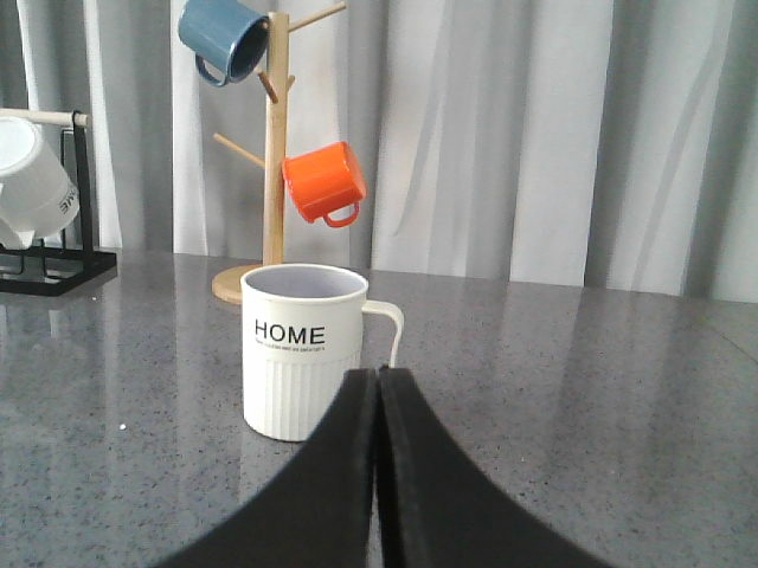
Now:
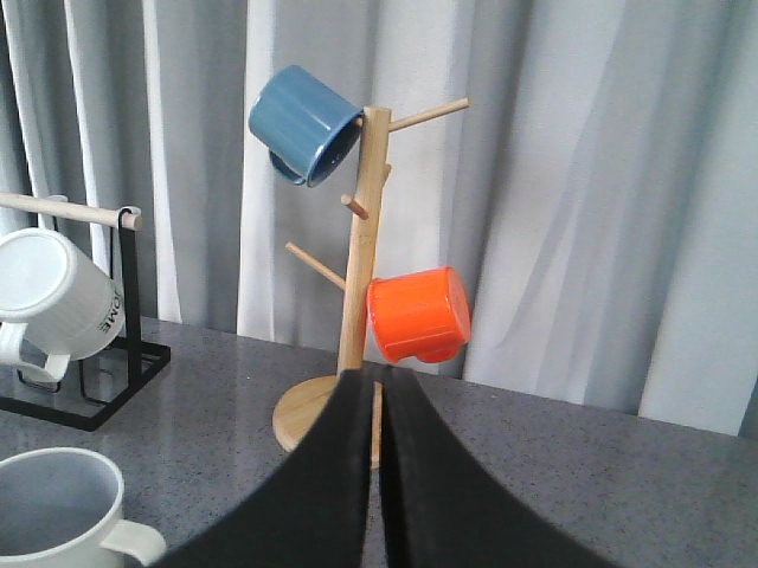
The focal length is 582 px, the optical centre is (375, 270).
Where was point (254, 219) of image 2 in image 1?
[184, 143]
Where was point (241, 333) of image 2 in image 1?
[177, 250]
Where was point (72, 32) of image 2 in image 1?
out of view
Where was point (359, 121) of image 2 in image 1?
[264, 25]
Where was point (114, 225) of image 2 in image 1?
[68, 123]
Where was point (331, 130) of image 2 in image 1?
[242, 28]
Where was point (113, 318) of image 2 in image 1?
[70, 201]
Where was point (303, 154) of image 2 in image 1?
[222, 48]
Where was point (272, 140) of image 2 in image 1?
[197, 42]
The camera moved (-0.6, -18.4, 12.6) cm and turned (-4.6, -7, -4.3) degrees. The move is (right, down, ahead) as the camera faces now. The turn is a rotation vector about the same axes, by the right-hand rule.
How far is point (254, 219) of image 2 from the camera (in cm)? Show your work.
Same point in image 1: (184, 143)
Lens distortion: small
Corrected for the turn = (184, 143) rotated by (4.6, 7, 4.3) degrees = (268, 87)
Parallax in y = 87 − 219 = -132 px
Pixels from centre = 87 − 270 = -183 px
Depth = (focal length × move down − pixels from centre × move ahead) / parallax = (582 × (-18.4) − (-183) × 12.6) / (-132) = (-10708.8 − (-2305.8)) / (-132) = -8403 / (-132) = 63.7 cm
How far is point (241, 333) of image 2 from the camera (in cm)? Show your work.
Same point in image 1: (177, 250)
Lens distortion: small
Corrected for the turn = (177, 250) rotated by (4.6, 7, 4.3) degrees = (256, 193)
Parallax in y = 193 − 333 = -140 px
Pixels from centre = 193 − 270 = -77 px
Depth = (focal length × move down − pixels from centre × move ahead) / parallax = (582 × (-18.4) − (-77) × 12.6) / (-140) = (-10708.8 − (-970.2)) / (-140) = -9738.6 / (-140) = 69.6 cm
